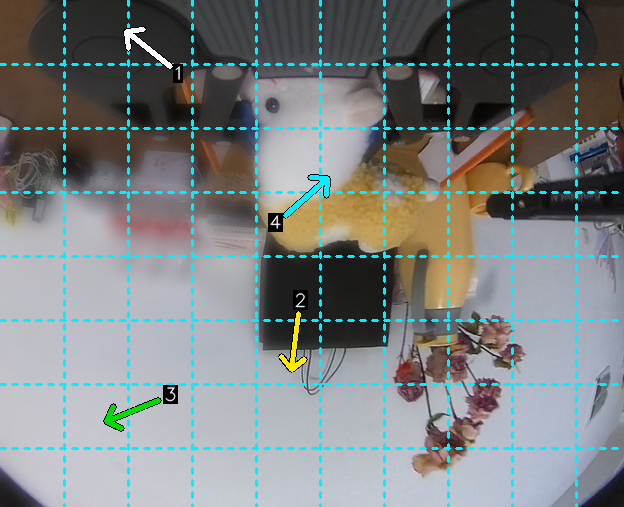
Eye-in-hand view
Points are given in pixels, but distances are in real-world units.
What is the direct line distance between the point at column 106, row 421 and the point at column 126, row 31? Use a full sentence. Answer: The point at column 106, row 421 and the point at column 126, row 31 are 748 millimeters apart.
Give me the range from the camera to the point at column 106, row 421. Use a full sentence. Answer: From the lens, the point at column 106, row 421 is about 417 millimeters away.
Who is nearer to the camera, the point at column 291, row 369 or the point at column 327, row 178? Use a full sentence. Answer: Between the point at column 291, row 369 and the point at column 327, row 178, the one more in the foreground is the point at column 327, row 178.
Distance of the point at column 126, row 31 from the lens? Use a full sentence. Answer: The distance from the camera to the point at column 126, row 31 comes out to 37 millimeters.
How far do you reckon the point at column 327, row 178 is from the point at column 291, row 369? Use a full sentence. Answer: The distance of the point at column 327, row 178 from the point at column 291, row 369 is about 559 millimeters.
